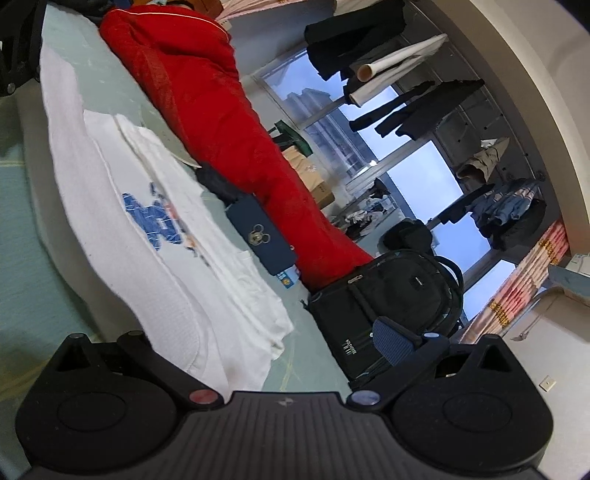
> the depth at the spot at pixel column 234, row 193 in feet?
2.2 ft
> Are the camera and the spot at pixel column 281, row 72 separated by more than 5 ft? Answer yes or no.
yes
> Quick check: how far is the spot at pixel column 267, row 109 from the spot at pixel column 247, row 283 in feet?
8.1 ft
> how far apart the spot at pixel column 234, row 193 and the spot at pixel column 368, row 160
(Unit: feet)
7.4 ft
